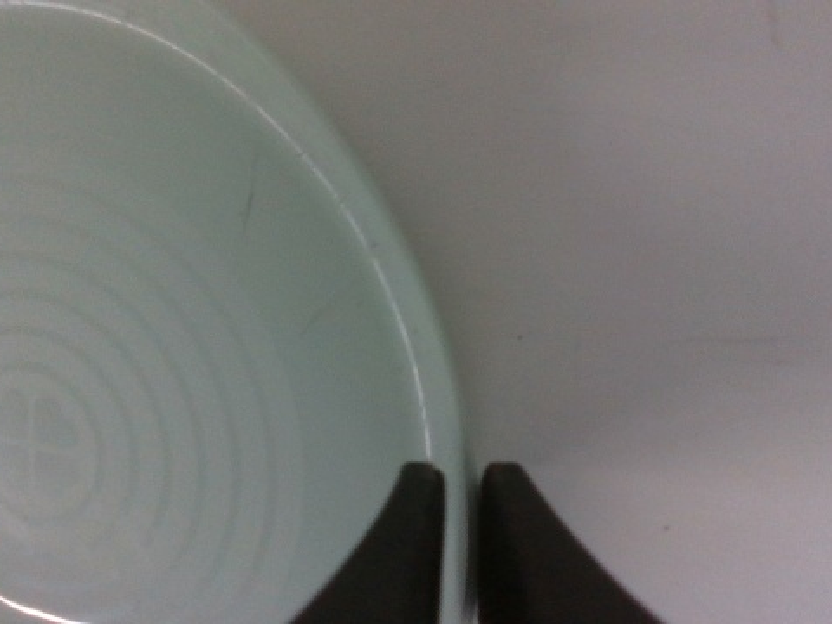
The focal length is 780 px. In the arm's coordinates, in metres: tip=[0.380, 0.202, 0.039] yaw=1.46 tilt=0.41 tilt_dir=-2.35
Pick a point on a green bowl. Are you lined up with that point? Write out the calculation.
Green bowl: pixel (123, 330)
Going straight down, the gripper lands at: (461, 519)
Offset right in the image ≈ -0.071 m
Offset up in the image ≈ 0.024 m
Image right, in the arm's axes = (cos(yaw), sin(yaw)) = (cos(1.46), sin(1.46)) = (0.111, 0.994)
Image up, in the arm's axes = (-sin(yaw), cos(yaw)) = (-0.994, 0.111)
Move = offset right × image right + offset up × image up = -0.071 × (0.111, 0.994) + 0.024 × (-0.994, 0.111) = (-0.032, -0.068) m
Target = tip + move = (0.380, 0.202) + (-0.032, -0.068) = (0.348, 0.134) m
Distance to move = √((-0.032)² + (-0.068)²) = 0.075 m
Lined up (within 0.02 m)? 0.075 ≥ 0.02, so no
